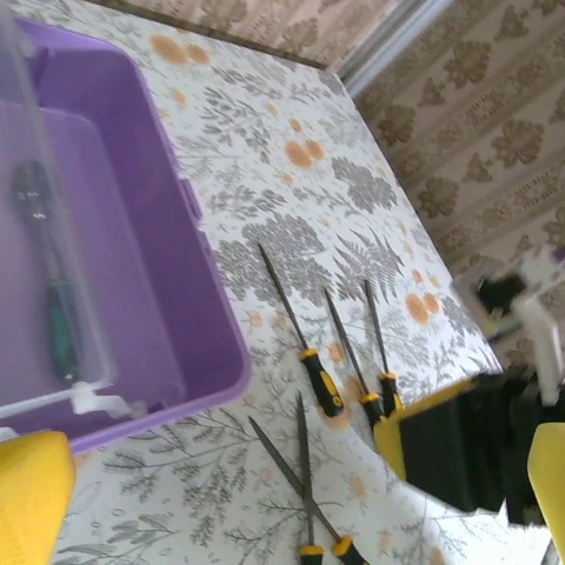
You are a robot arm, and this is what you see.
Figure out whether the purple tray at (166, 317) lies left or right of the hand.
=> Left
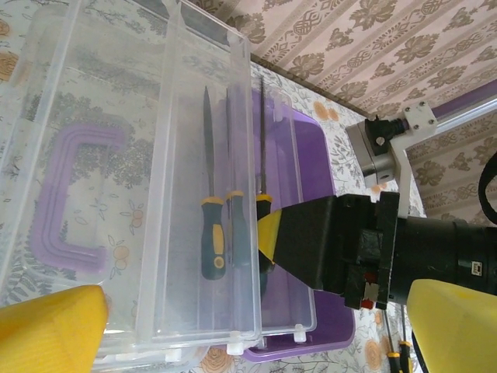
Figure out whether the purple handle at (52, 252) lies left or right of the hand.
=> Left
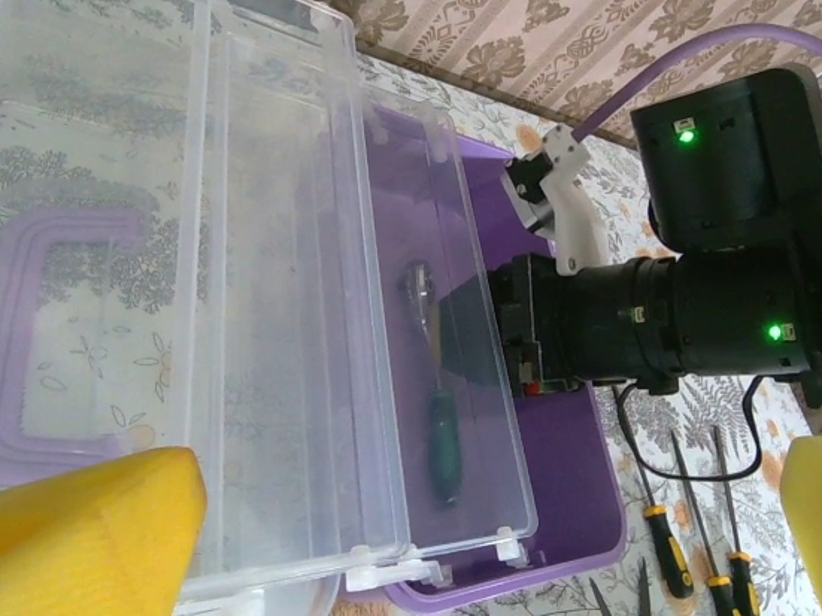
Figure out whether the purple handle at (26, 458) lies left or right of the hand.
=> Left
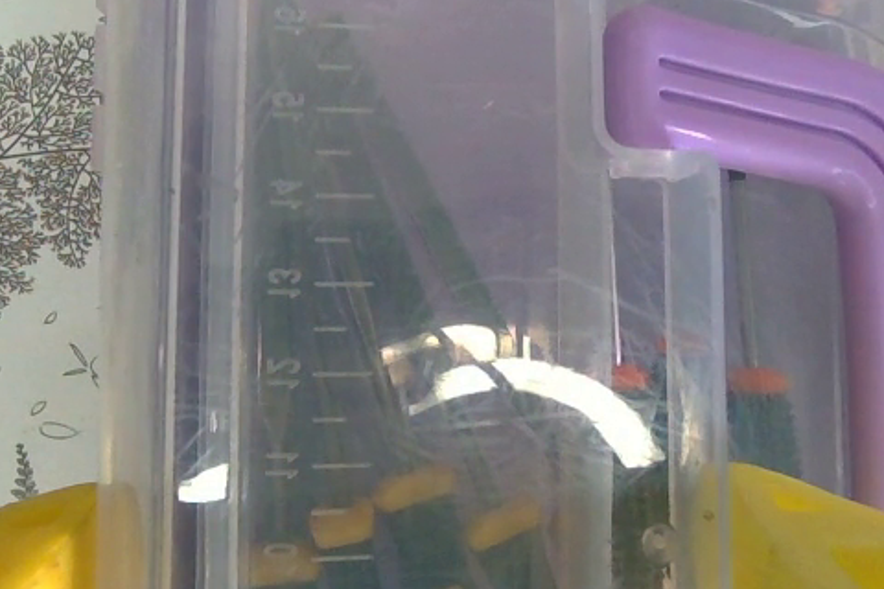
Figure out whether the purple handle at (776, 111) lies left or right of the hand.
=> Right
